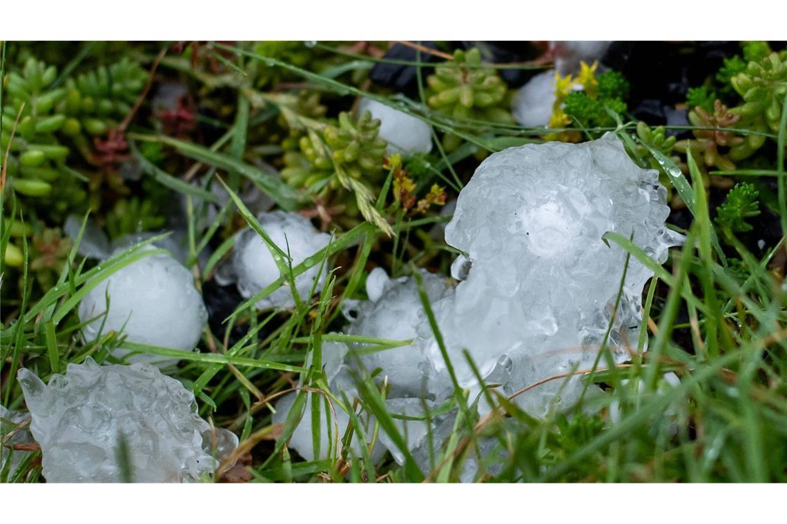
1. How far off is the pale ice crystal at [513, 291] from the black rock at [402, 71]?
7.1 centimeters
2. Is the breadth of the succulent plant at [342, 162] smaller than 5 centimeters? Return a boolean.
True
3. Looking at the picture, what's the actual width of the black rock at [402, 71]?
1.4 centimeters
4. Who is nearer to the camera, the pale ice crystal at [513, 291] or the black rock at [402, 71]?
The pale ice crystal
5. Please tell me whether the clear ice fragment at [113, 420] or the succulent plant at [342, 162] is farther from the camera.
The succulent plant
